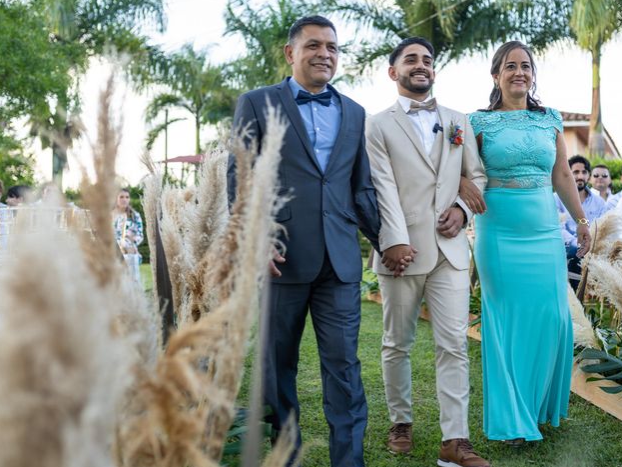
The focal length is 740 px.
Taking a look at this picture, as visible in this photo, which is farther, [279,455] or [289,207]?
[289,207]

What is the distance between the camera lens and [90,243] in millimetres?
955

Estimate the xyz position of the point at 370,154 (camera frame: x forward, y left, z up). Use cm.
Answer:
(413, -34, 44)

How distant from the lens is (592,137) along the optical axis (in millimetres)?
23128

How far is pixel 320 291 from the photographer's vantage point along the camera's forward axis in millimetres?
3488

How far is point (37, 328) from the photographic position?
623 mm

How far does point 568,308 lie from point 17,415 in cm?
421

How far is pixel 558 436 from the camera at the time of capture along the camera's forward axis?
4408mm

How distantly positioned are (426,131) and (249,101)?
1249mm

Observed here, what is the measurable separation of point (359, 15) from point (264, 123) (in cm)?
1701

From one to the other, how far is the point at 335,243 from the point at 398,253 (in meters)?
0.63

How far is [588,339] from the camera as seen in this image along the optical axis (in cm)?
454

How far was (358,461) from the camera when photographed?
336 cm

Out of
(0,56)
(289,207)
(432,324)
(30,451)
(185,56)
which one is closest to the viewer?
(30,451)

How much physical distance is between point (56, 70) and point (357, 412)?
15.0 meters

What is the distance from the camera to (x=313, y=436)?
4429 mm

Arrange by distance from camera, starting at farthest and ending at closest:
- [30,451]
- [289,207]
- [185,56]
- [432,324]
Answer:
[185,56], [432,324], [289,207], [30,451]

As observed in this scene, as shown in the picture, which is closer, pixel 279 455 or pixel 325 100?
pixel 279 455

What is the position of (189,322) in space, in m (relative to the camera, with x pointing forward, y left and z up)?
(1.95, 0.32, -0.24)

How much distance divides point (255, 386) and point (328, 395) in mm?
2421

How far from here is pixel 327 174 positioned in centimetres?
343

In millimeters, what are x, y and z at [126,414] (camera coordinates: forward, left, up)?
(1050, 264, -258)

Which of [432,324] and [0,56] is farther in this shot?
[0,56]
